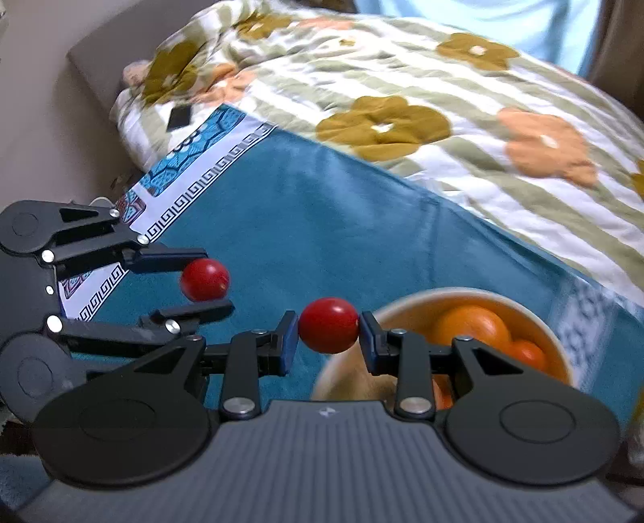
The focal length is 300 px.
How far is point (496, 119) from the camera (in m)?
0.58
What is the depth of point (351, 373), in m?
0.20
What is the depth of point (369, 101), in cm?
69.0
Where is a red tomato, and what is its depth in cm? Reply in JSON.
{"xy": [327, 326], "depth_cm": 12.7}
